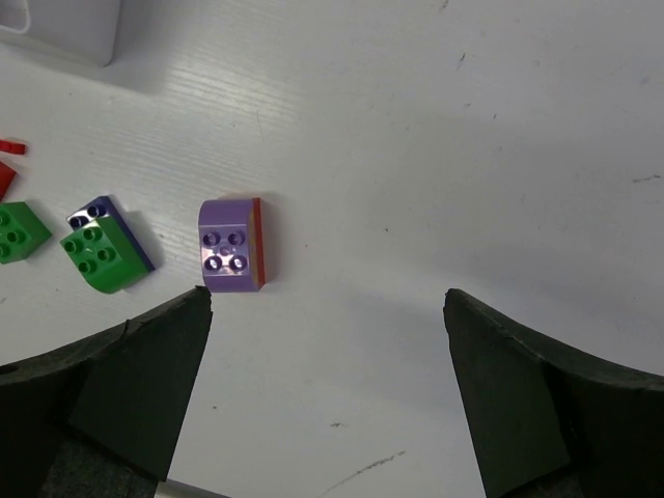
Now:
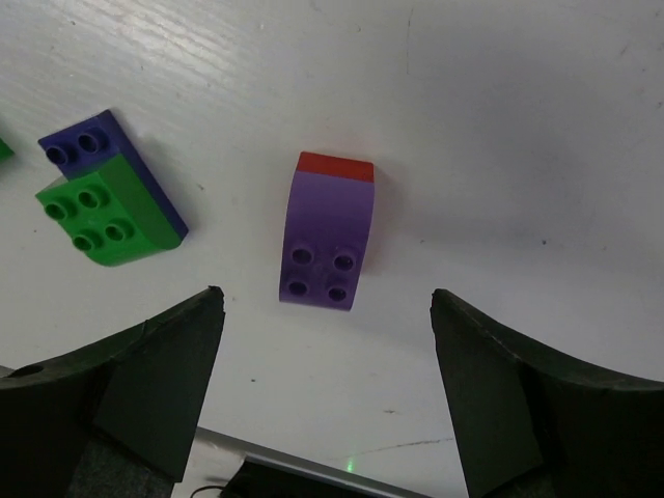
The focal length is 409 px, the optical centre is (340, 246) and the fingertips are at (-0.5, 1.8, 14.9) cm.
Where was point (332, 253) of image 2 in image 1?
[226, 233]
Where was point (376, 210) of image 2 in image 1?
[264, 225]
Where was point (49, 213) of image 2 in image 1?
[66, 249]
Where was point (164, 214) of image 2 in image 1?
[137, 253]
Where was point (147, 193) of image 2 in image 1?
[127, 239]
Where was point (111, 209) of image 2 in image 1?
[102, 241]
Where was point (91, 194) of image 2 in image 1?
[91, 231]
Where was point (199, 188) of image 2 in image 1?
[160, 236]
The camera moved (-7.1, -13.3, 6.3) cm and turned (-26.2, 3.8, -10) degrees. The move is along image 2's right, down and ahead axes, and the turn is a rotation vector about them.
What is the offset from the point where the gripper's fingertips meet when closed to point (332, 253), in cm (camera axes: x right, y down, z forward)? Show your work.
In image 1: (226, 233)
Lens distortion: small
With the camera's turn undone = (226, 233) rotated by (26.2, -3.8, 10) degrees = (200, -1)
Shift in y = -1 - 253 = -254 px
Pixels from centre = -1 - 246 = -247 px
Depth = (focal length * move down - pixels from centre * move ahead) / shift = (409 * (-13.3) - (-247) * 6.3) / (-254) = (-5439.7 - (-1556.1)) / (-254) = -3883.6 / (-254) = 15.3 cm
Right of the camera = (x - centre x) * depth / focal length = (332 - 340) * 15.3 / 409 = -0.3 cm
Down from the camera = (y - centre y) * depth / focal length = (253 - 246) * 15.3 / 409 = 0.3 cm
From the fingertips = (right, down, depth) - fingertips = (-0.3, 0.3, 15.3) - (-0.5, 1.8, 14.9) = (0.2, -1.5, 0.4) cm
Between the fingers? maybe
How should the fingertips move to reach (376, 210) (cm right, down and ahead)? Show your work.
In image 1: (264, 225)
Lens distortion: small
With the camera's turn undone = (264, 225) rotated by (26.2, -3.8, 10) degrees = (245, -2)
Shift in y = -2 - 210 = -212 px
Pixels from centre = -2 - 246 = -248 px
Depth = (focal length * move down - pixels from centre * move ahead) / shift = (409 * (-13.3) - (-248) * 6.3) / (-212) = (-5439.7 - (-1562.4)) / (-212) = -3877.3 / (-212) = 18.3 cm
Right of the camera = (x - centre x) * depth / focal length = (376 - 340) * 18.3 / 409 = 1.6 cm
Down from the camera = (y - centre y) * depth / focal length = (210 - 246) * 18.3 / 409 = -1.6 cm
From the fingertips = (right, down, depth) - fingertips = (1.6, -1.6, 18.3) - (-0.5, 1.8, 14.9) = (2.1, -3.4, 3.4) cm
Between the fingers? no
